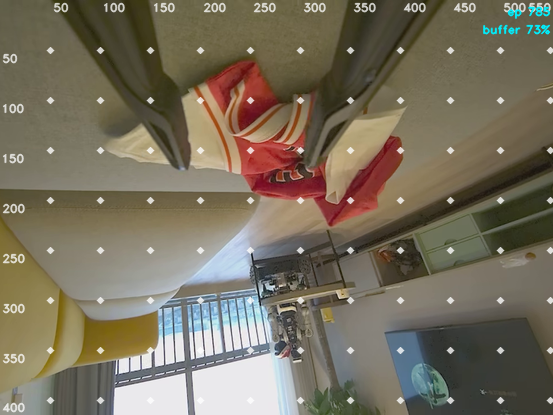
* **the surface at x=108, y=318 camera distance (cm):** 182
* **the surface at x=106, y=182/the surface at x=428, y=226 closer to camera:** surface at x=106, y=182
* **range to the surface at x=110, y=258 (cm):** 75
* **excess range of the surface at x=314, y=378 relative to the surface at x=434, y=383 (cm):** 94
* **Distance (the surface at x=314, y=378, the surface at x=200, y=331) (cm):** 134
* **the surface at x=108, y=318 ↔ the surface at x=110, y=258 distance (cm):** 140
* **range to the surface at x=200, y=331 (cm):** 297
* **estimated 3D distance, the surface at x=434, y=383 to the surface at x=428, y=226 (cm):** 120
